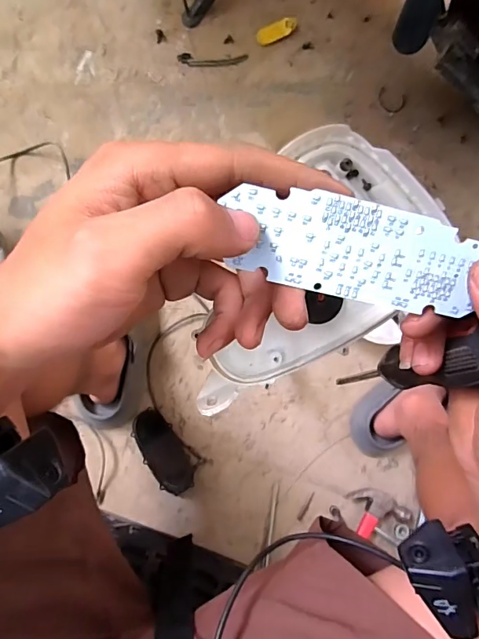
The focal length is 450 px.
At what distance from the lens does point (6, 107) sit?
70.2 centimetres

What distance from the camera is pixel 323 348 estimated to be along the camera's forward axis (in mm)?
228

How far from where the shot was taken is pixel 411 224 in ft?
0.539

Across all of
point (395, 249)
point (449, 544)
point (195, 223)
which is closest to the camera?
point (195, 223)

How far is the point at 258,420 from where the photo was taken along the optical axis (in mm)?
706

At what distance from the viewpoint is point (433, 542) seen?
0.799ft

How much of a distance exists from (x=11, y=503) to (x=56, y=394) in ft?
0.787

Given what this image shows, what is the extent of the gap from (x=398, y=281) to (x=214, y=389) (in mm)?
103

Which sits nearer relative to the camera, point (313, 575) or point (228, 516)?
point (313, 575)

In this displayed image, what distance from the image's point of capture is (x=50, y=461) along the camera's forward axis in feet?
0.686

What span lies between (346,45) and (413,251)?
0.775 meters

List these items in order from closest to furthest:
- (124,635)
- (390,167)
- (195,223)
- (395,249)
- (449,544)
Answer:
(195,223) < (395,249) < (449,544) < (124,635) < (390,167)

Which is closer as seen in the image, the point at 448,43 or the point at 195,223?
the point at 195,223

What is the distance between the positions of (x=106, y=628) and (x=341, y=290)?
0.352m

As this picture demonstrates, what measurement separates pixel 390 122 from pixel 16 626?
0.847 metres

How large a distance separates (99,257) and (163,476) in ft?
1.939

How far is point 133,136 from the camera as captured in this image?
0.723 meters

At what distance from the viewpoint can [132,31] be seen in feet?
2.427

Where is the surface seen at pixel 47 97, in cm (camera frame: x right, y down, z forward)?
(-30.4, -35.2, 71.1)

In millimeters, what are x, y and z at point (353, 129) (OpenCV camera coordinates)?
(198, -328, 777)

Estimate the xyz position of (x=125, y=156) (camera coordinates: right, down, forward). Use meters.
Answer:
(-0.038, -0.055, 0.151)

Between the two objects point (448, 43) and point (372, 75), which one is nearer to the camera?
point (448, 43)

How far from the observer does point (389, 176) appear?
746mm
